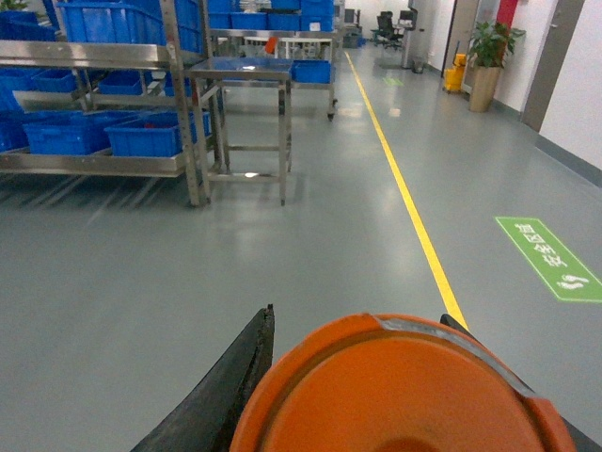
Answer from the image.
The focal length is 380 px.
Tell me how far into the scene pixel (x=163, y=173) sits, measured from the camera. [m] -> 2.038 m
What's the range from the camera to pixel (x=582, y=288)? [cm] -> 172.8 cm
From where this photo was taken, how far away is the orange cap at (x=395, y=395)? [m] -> 0.067 m
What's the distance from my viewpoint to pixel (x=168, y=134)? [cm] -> 197.5 cm
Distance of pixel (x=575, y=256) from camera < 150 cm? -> no
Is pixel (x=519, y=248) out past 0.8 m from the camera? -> yes
